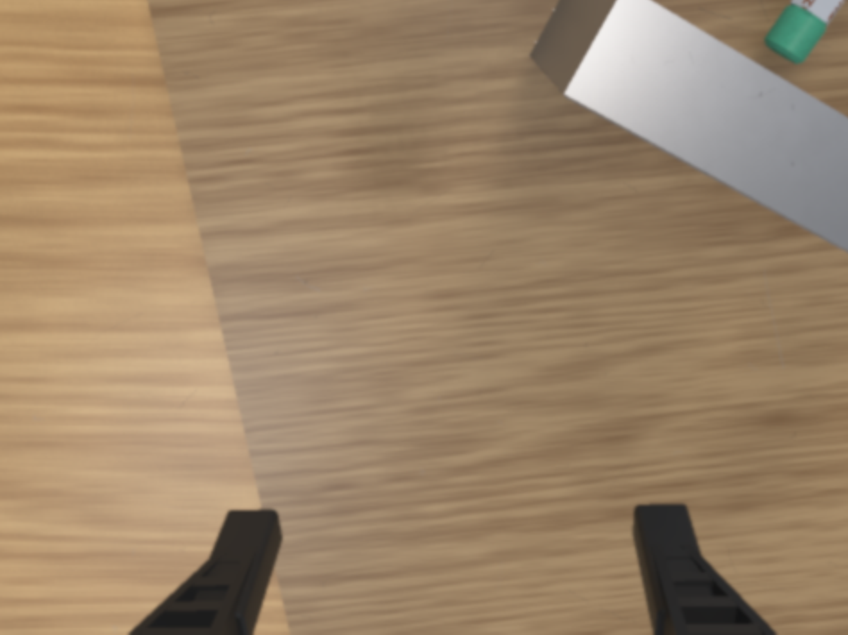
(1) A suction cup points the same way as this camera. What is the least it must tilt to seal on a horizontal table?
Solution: ~24 deg
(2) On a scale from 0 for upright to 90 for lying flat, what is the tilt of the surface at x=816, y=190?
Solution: ~90 deg
